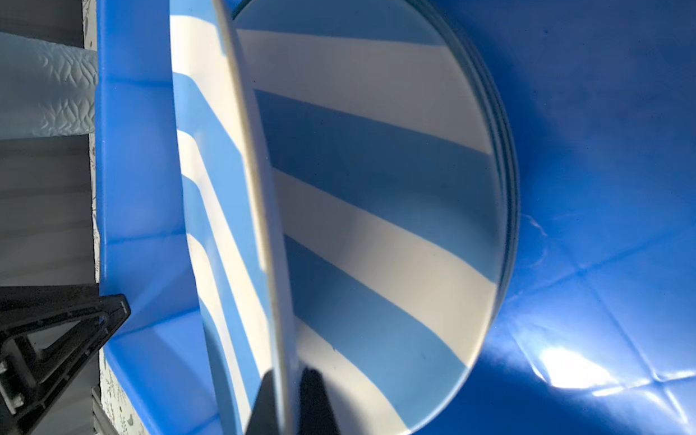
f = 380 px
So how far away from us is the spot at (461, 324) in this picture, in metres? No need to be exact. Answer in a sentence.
From the viewpoint of this photo, the spot at (461, 324) is 0.13 metres away.

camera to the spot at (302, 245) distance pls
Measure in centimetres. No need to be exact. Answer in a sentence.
The distance from the camera to the spot at (302, 245) is 18 centimetres.

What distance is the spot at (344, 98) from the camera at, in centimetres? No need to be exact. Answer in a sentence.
The spot at (344, 98) has a depth from the camera of 15 centimetres.

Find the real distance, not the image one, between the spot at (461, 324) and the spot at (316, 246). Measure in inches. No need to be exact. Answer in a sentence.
The real-world distance between the spot at (461, 324) and the spot at (316, 246) is approximately 3 inches.

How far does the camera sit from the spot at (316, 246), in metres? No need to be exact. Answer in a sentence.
The z-distance from the camera to the spot at (316, 246) is 0.17 metres.

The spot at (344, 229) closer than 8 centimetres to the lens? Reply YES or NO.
NO

